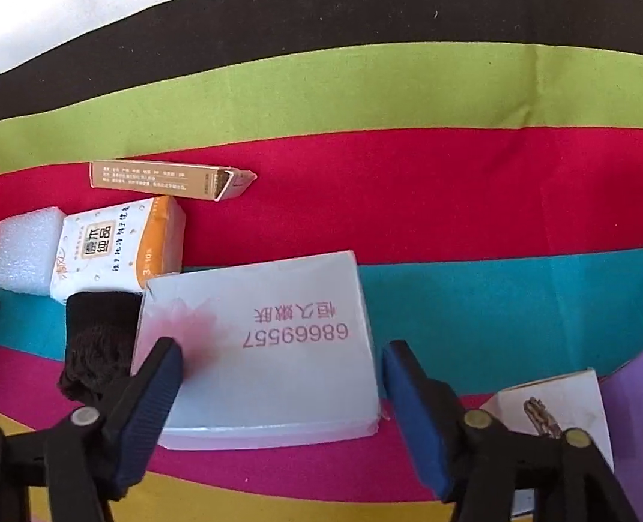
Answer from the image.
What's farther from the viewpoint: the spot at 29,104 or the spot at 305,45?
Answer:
spot at 29,104
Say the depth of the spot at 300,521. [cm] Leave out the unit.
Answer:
11.2
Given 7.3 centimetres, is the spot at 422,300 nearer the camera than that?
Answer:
nope
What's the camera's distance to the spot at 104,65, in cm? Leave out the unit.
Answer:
16.8
